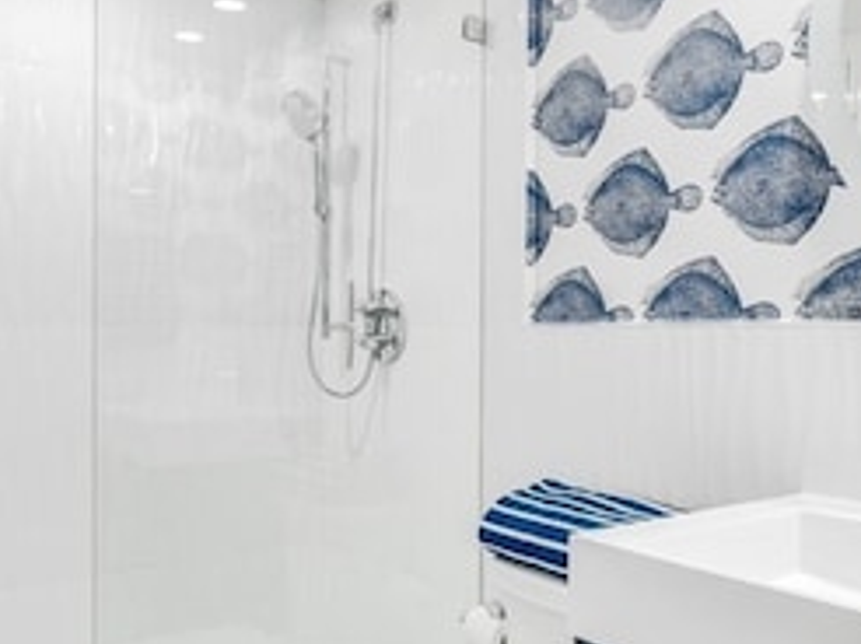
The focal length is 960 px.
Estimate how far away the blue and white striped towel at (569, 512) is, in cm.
163.7
